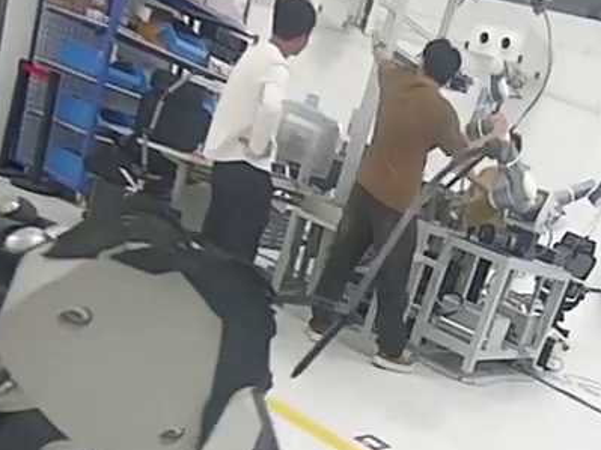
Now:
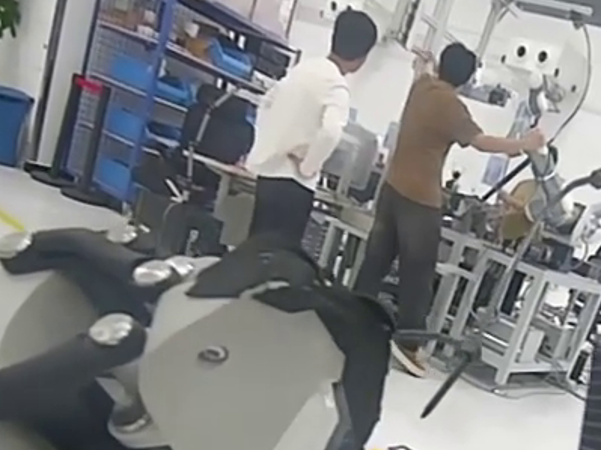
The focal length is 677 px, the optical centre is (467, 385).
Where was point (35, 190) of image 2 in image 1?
out of view
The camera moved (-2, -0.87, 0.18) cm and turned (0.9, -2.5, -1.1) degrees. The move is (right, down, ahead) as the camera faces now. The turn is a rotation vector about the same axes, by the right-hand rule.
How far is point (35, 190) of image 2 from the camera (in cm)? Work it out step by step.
Same point in image 1: out of view, so can't triangulate
Estimated depth ≈ 432.5 cm
